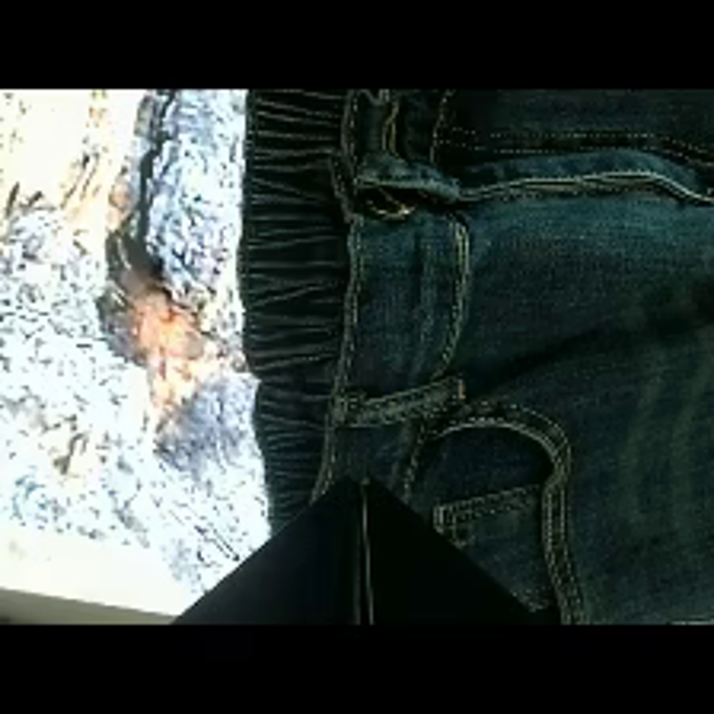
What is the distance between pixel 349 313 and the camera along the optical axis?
0.845ft

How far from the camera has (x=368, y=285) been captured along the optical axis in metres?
0.257

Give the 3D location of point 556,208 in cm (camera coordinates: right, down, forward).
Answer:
(8.0, -5.8, 27.4)

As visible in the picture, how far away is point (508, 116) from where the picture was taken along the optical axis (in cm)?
27.1

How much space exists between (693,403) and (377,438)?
0.414 ft

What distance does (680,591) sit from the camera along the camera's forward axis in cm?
30.0

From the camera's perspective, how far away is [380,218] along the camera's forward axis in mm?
259

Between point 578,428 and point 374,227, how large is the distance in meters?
0.109

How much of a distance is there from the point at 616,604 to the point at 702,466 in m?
0.063

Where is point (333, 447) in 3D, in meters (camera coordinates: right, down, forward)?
(0.000, 0.027, 0.268)

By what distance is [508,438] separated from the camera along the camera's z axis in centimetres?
28.1

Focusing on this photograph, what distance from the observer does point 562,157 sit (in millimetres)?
274

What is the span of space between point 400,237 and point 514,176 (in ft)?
0.163

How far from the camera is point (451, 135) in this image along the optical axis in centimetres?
27.0

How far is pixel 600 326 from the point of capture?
285 millimetres

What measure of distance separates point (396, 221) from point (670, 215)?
0.348 ft

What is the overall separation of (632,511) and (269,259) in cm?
17.0

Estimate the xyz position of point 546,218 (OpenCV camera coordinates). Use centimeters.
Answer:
(7.6, -5.4, 27.2)
